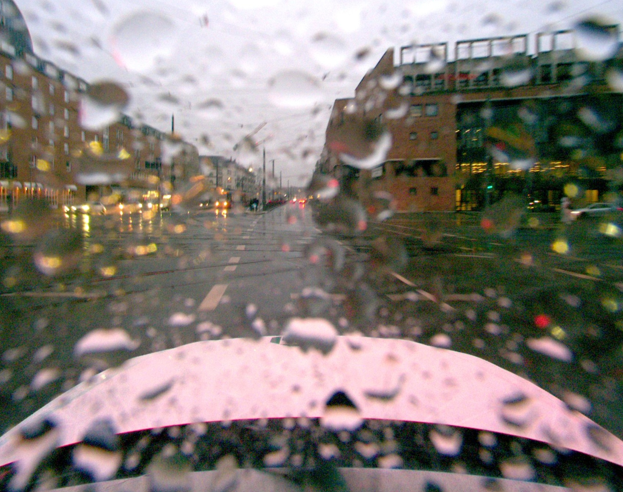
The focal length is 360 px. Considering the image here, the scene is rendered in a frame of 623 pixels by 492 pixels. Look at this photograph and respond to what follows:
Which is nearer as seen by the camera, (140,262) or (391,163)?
(140,262)

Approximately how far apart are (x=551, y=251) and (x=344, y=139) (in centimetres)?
6113

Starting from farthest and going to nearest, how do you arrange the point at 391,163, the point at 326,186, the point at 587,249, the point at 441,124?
the point at 326,186 → the point at 391,163 → the point at 441,124 → the point at 587,249

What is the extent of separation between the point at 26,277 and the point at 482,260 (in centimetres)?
1055

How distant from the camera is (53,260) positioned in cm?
896

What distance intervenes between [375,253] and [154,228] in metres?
34.7

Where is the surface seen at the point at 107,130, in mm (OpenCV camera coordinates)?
(-39574, -21978, 65353)

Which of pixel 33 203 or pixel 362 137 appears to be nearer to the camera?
pixel 33 203

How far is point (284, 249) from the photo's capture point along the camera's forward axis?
37.3 ft

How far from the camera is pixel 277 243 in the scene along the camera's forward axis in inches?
503

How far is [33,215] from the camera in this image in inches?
1621

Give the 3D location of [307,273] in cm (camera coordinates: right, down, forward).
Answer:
(-9, 56, 781)

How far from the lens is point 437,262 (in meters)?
9.05

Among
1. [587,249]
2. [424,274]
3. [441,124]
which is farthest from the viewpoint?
[441,124]

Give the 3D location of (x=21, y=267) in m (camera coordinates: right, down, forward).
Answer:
(-6.75, 0.49, 8.14)

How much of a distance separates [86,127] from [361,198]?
4947 cm

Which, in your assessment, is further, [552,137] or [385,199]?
[385,199]

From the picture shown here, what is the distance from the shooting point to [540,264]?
8.95 meters

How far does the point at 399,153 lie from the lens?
42888mm

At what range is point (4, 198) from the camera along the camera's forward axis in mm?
39347

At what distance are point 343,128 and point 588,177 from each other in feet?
135

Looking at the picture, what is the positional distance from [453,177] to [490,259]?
35.6 m

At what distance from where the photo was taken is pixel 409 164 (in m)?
48.8
